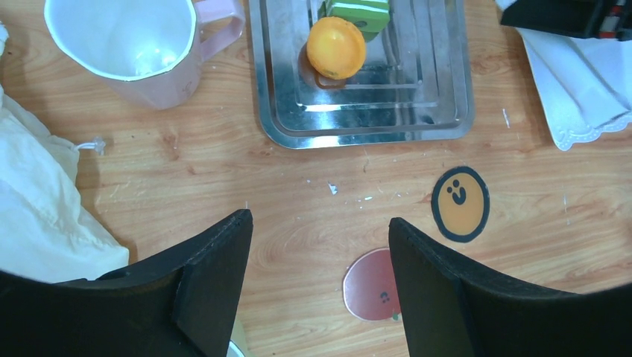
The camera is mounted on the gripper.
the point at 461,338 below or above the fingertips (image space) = below
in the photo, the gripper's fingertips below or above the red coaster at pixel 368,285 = above
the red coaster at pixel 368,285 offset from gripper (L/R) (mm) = 51 to the right
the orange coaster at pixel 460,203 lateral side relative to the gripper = right
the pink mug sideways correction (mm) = 172 to the left
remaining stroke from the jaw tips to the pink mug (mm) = 182
